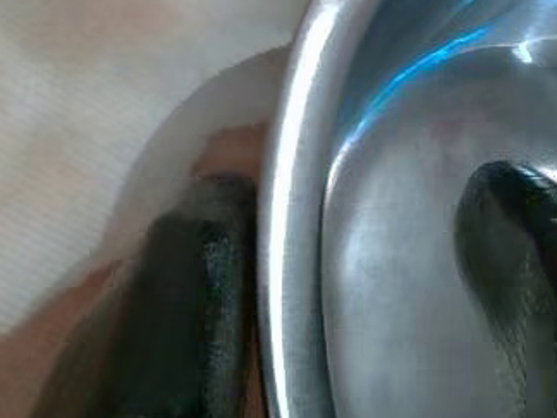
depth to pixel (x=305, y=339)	7 centimetres.
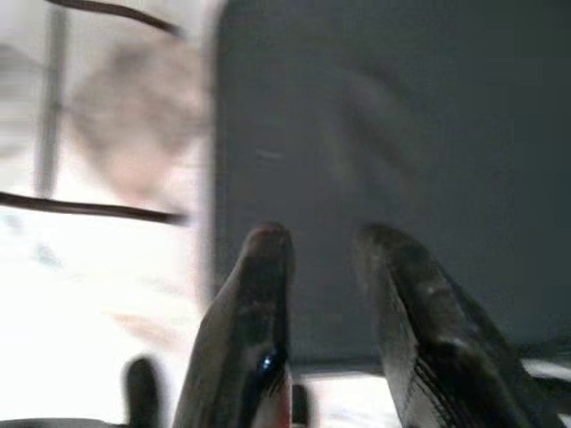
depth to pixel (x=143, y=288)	70 centimetres.
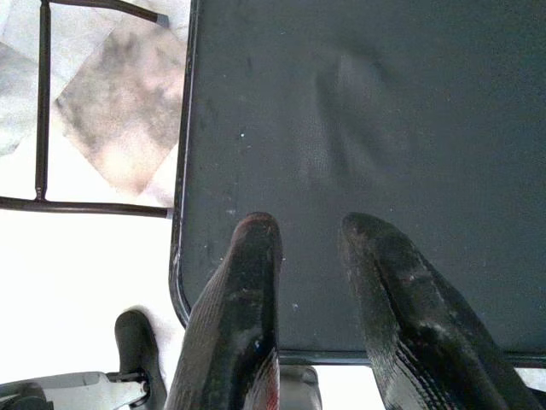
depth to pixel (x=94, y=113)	78 centimetres.
